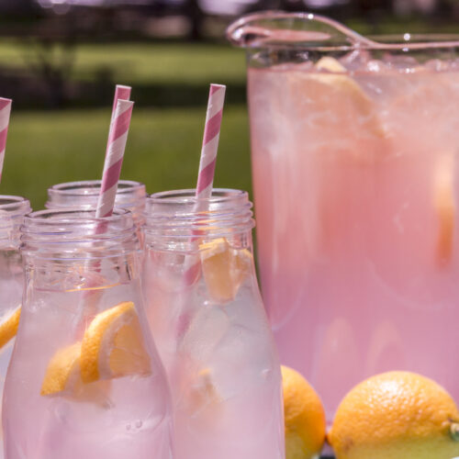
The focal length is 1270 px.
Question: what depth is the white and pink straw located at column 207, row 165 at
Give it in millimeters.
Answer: 554 millimeters

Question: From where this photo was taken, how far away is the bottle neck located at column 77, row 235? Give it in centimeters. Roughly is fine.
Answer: 51 centimeters

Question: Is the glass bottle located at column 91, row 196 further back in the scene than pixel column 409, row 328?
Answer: nope

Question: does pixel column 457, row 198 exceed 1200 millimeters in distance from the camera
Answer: nope

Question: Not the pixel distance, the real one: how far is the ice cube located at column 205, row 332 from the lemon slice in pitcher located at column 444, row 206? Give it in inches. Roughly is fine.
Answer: 8 inches

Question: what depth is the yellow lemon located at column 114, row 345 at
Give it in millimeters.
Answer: 515 millimeters

